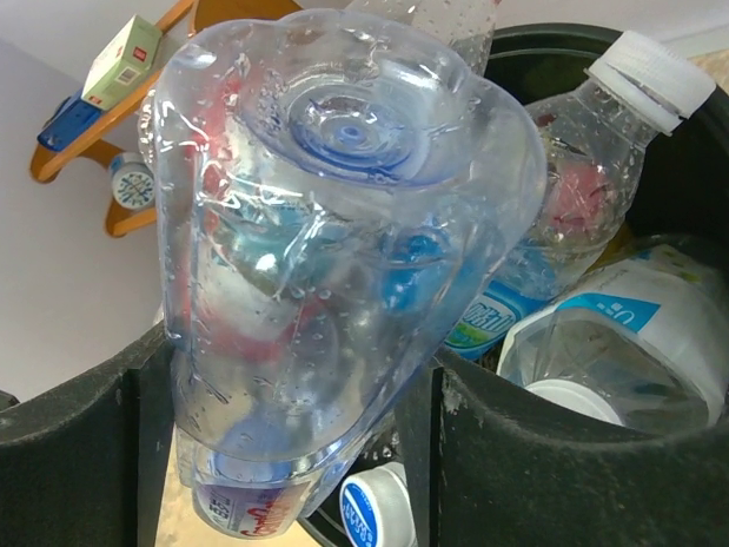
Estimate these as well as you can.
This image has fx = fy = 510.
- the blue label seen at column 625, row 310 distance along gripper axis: 0.01 meters
